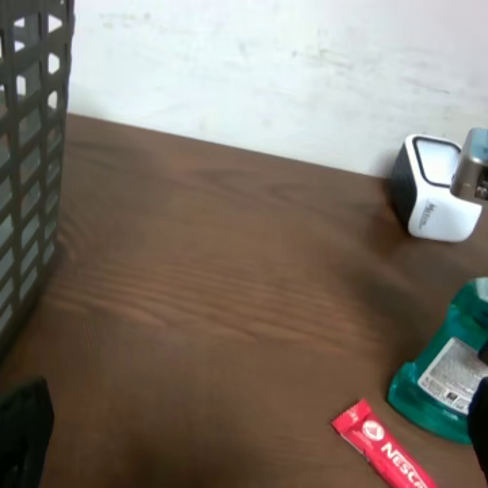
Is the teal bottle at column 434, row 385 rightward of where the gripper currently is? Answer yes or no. Yes.
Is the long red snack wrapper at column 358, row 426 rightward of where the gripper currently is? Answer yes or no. Yes.
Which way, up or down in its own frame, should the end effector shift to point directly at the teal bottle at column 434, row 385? Down.
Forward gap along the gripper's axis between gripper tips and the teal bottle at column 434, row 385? 6.2 in.
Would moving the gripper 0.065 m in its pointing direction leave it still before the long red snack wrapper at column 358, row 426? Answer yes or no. Yes.
